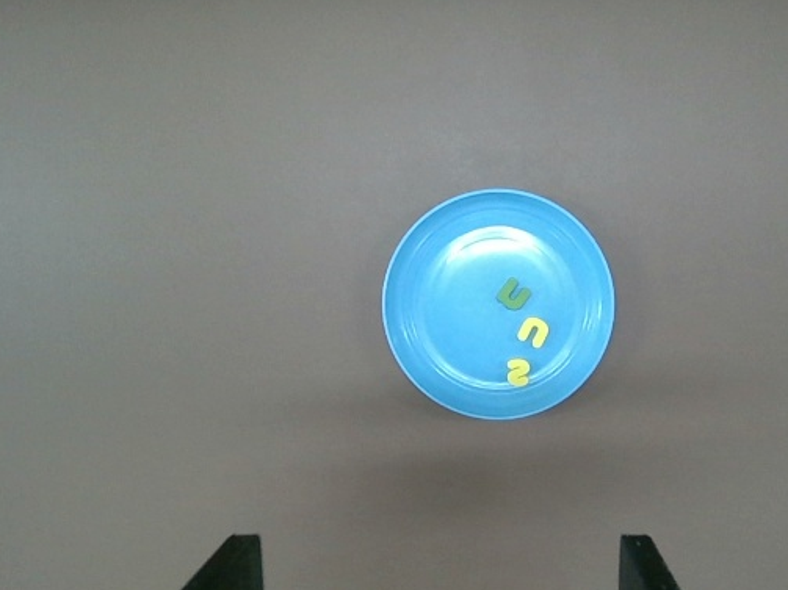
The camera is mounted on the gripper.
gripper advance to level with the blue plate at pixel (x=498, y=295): 376 mm
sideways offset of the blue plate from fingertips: 25 mm to the right
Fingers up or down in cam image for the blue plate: up
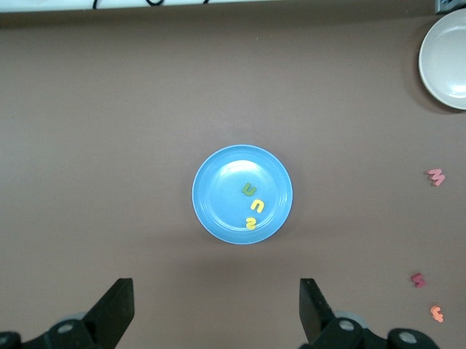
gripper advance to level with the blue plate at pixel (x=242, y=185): 414 mm
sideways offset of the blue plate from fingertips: 23 mm to the right
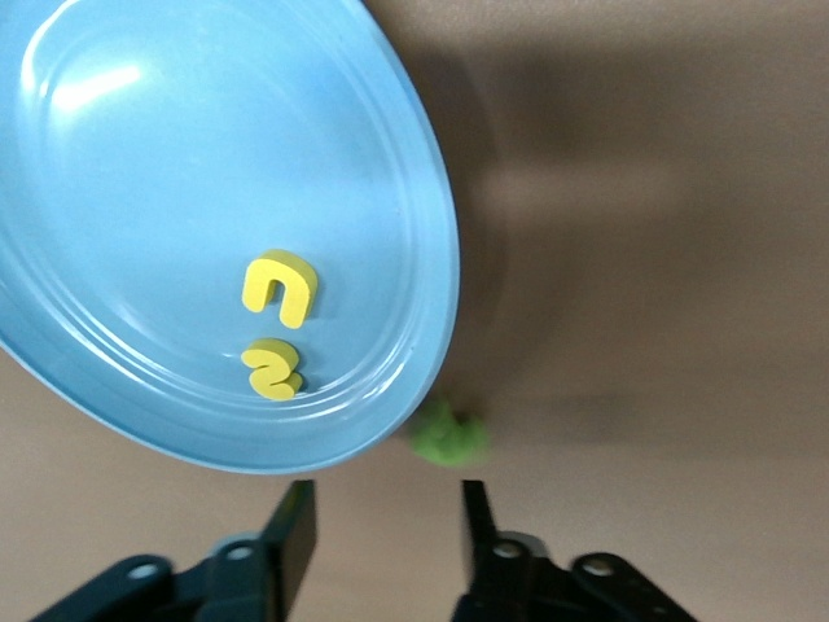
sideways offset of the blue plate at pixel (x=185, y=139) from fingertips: 63 mm to the left
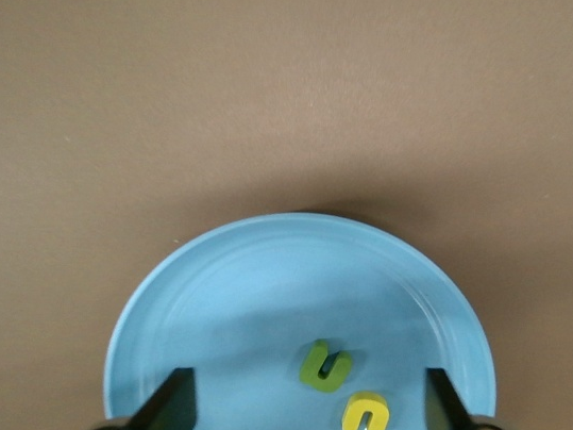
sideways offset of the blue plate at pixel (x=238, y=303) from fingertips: 42 mm to the left
